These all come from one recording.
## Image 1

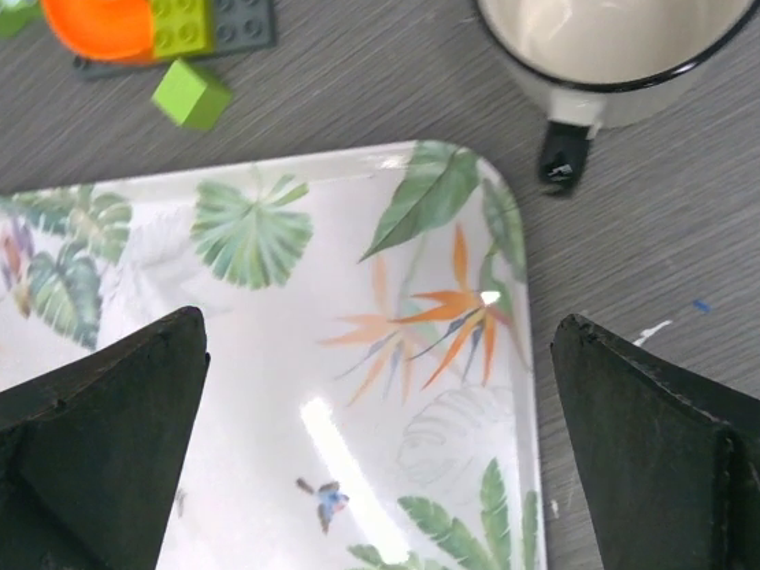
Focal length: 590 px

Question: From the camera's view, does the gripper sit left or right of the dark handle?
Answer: left

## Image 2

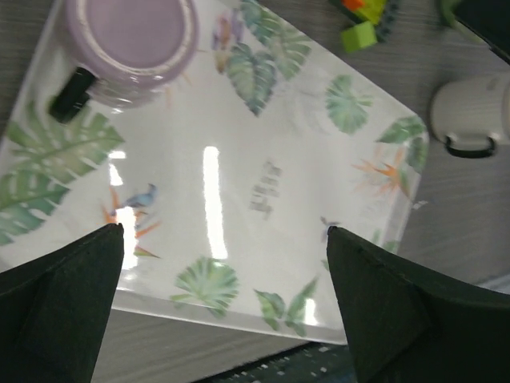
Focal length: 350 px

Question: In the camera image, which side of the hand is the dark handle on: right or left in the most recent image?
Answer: left

